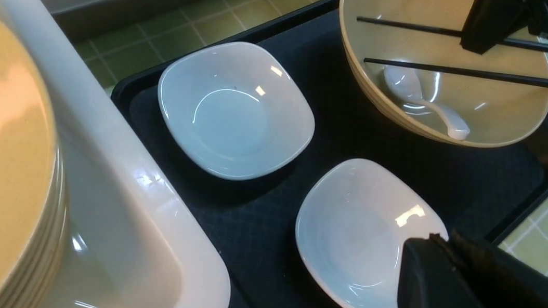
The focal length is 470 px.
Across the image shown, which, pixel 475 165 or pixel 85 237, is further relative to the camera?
pixel 475 165

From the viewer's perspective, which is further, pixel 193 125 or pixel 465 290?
pixel 193 125

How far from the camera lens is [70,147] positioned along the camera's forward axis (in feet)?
0.852

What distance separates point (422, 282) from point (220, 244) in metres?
0.293

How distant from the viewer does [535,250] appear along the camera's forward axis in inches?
18.40

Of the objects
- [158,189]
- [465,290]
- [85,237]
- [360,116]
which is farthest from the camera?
[360,116]

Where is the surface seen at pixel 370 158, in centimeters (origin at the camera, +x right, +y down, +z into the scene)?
(9.3, 0.5, 45.4)

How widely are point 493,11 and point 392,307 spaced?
0.817 ft

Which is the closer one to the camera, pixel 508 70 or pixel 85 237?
pixel 85 237

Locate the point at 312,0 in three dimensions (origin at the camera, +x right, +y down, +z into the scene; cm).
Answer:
(4.3, -17.3, 53.0)

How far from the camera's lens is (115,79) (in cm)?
41.6

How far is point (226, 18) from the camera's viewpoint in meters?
0.482

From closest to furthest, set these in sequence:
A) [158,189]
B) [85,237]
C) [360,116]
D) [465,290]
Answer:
[465,290], [158,189], [85,237], [360,116]

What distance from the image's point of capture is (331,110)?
0.467 metres

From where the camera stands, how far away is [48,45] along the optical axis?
25.2 centimetres

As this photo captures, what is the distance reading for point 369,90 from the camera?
1.311ft

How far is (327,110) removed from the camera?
46.5cm

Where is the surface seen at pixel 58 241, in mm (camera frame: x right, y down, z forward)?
(-111, 45, 241)

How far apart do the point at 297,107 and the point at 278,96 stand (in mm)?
20

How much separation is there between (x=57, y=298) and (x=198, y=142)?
157 millimetres

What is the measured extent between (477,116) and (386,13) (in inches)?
5.51

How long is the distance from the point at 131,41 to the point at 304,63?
0.561 feet

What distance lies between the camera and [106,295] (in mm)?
323
